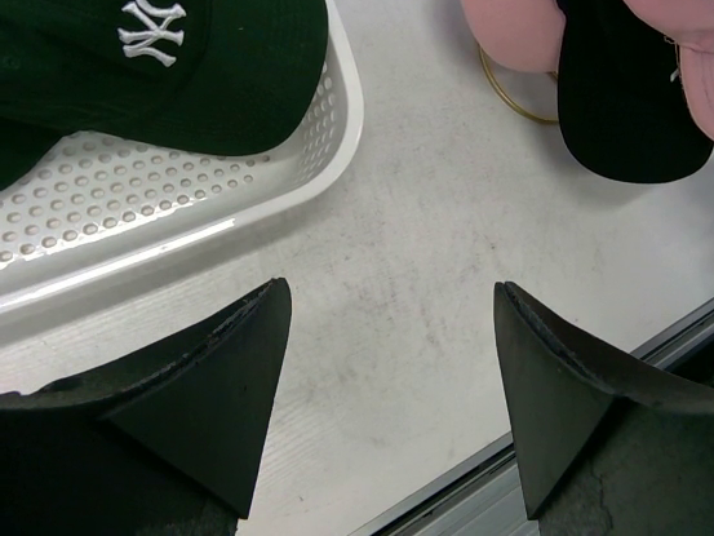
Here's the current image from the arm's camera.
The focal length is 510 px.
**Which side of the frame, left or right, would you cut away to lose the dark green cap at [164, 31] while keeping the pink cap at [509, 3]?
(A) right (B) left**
B

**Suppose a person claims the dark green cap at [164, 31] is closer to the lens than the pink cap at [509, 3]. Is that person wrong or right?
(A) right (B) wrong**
A

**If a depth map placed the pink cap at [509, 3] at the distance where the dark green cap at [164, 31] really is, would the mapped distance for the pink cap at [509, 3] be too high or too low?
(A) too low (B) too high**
A

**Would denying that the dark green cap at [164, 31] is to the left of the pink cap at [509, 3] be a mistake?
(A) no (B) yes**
B

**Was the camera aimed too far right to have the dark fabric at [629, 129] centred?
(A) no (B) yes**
A

